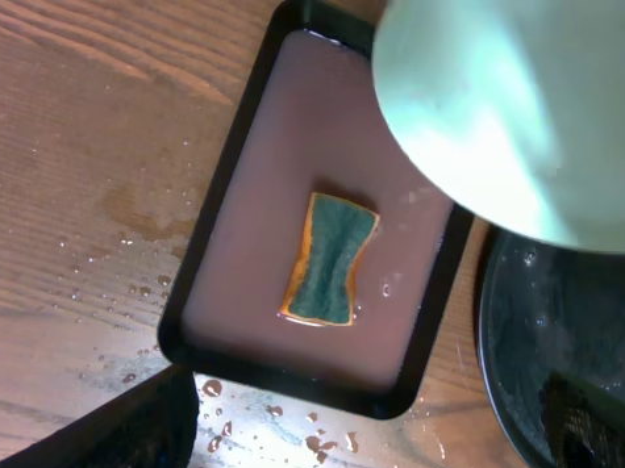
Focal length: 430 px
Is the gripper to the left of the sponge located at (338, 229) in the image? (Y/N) N.
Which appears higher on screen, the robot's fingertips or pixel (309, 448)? The robot's fingertips.
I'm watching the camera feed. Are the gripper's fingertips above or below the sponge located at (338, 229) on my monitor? Below.
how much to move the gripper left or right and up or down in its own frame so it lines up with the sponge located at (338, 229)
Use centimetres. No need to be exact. Left by 2 centimeters, down by 6 centimeters.
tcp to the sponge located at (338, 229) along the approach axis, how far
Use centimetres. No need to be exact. 22 centimeters.
